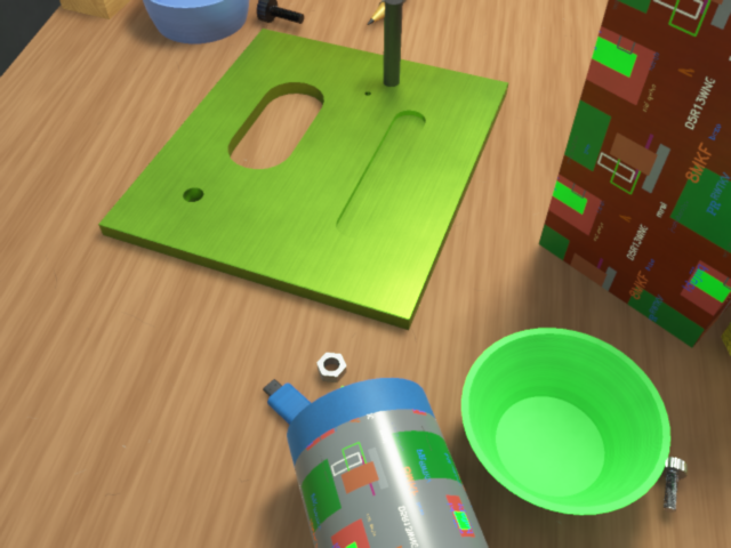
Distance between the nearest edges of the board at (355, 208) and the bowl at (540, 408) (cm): 5.5 cm
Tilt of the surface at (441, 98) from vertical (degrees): 90°
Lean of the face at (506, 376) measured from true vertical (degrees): 28°
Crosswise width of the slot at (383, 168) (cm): 2.1 cm
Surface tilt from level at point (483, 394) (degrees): 63°
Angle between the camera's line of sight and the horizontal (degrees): 51°
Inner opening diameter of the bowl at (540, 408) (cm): 8.2 cm
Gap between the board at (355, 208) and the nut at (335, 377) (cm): 3.0 cm
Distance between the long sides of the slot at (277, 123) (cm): 4.2 cm
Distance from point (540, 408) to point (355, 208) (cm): 16.0 cm
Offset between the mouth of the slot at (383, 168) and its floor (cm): 0.4 cm
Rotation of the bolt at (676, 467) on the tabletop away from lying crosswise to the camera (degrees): 71°
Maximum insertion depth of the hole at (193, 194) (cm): 0.9 cm
